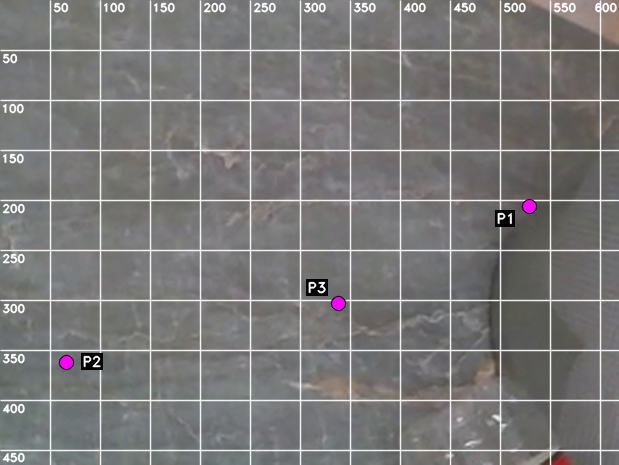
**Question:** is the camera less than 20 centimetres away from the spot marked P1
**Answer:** no

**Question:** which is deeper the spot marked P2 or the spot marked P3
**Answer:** I'd go with the spot marked P3.

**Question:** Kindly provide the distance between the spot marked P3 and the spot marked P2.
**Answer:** 12.6 centimetres

